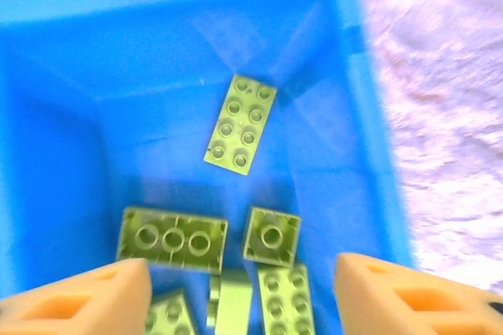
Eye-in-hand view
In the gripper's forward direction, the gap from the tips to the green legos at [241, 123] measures 0.14 meters.
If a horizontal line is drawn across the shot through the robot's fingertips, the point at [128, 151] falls above it.
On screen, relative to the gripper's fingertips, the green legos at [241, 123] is higher.
